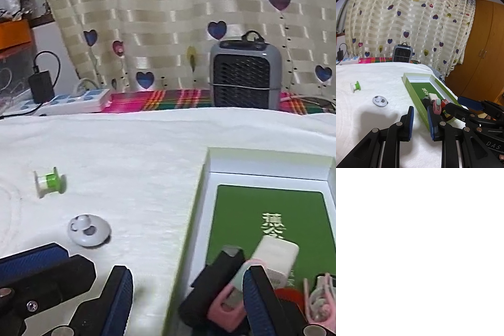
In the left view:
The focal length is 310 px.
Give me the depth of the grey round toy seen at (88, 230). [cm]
27.6
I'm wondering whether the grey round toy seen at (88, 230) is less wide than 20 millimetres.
No
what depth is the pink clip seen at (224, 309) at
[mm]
184
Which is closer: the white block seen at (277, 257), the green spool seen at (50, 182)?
white block
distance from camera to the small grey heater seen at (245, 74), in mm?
444
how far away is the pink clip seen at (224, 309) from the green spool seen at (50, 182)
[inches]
10.5
